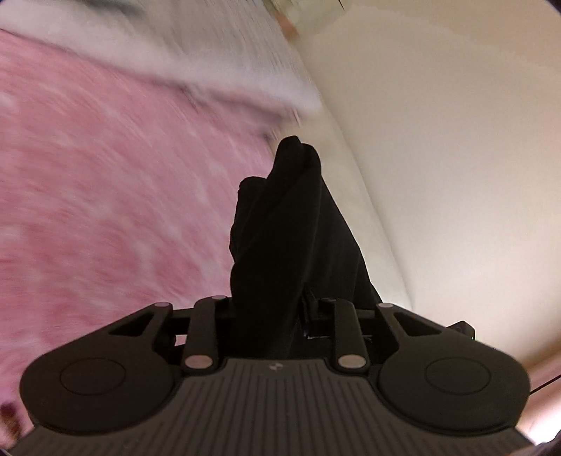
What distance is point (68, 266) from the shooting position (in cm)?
30.4

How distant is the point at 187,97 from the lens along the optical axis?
73.0 cm

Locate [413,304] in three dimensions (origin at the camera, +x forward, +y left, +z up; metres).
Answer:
(0.922, -0.552, -0.317)

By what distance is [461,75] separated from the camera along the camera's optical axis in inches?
32.21

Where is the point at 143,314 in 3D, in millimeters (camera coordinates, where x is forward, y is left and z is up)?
(84, 49, -33)

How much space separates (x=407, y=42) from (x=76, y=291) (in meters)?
1.537

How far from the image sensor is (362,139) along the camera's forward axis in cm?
106.7

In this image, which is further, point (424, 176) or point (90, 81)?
point (424, 176)

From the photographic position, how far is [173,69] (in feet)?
1.931

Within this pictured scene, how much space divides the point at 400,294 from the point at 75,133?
1040 mm

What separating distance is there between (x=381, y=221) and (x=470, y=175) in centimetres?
43.5

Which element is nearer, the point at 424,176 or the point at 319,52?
the point at 424,176

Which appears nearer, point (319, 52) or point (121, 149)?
point (121, 149)

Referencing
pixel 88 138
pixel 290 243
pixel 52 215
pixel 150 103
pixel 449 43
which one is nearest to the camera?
pixel 290 243

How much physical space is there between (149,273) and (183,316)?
1.277 feet

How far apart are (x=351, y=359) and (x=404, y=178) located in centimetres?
106.4

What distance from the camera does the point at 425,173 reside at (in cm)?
92.8

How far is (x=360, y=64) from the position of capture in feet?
3.565

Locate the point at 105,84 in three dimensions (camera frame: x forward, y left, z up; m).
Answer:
(0.468, 0.413, 0.342)

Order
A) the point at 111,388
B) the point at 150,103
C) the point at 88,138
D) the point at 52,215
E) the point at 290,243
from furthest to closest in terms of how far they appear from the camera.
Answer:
1. the point at 150,103
2. the point at 88,138
3. the point at 52,215
4. the point at 290,243
5. the point at 111,388

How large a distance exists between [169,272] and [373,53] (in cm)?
131.9

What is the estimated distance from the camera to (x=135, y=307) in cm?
37.5

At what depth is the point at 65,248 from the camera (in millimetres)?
309
